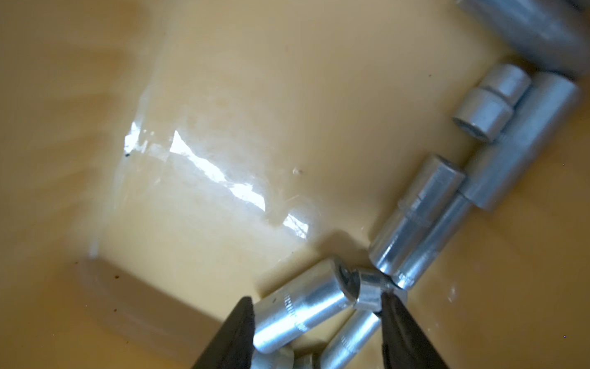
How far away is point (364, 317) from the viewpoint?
131 millimetres

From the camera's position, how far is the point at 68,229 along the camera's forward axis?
12.3cm

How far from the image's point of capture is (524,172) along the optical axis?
0.293ft

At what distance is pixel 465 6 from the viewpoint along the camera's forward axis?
7.6 cm

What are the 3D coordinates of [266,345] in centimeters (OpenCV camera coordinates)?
(-1.2, 6.6, 13.2)

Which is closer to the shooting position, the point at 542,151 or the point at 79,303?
the point at 542,151

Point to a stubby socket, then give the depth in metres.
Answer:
(302,315), 0.123 metres

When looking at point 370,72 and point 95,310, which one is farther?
point 95,310

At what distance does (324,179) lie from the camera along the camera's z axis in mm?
115

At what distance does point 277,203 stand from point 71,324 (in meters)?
0.101

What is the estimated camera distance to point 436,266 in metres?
0.118

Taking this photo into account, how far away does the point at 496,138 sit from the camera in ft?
0.296

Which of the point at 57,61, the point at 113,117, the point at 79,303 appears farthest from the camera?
the point at 79,303

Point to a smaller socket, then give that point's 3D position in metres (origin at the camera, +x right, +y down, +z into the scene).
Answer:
[368,292], at (0.032, 0.042, 0.120)

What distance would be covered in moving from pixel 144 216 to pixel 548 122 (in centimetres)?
15.7

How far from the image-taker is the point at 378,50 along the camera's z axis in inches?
3.67

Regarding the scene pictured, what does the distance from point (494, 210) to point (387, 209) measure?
1.55 inches

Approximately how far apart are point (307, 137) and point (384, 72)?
37 mm

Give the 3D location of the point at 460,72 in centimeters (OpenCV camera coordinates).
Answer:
(6.1, -3.8, 9.3)
